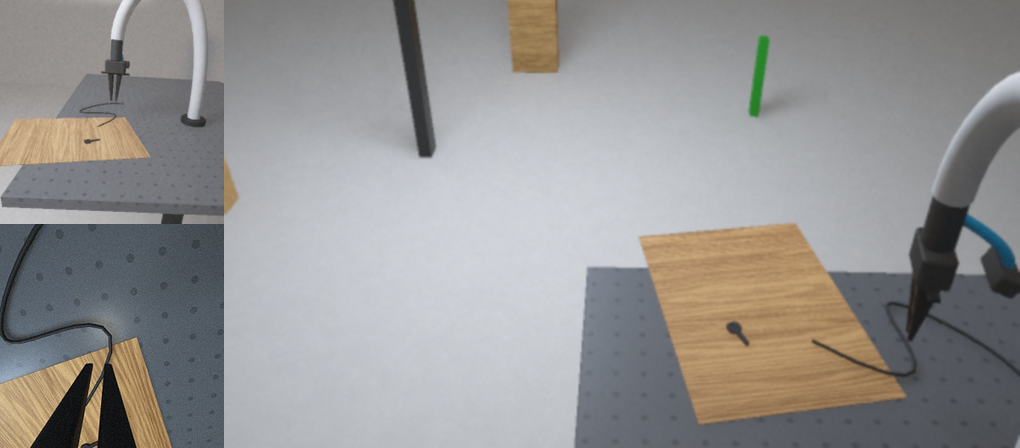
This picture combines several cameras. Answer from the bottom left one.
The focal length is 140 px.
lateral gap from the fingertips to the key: left 0.03m
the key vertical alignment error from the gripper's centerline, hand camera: down 0.22m
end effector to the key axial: 0.05m
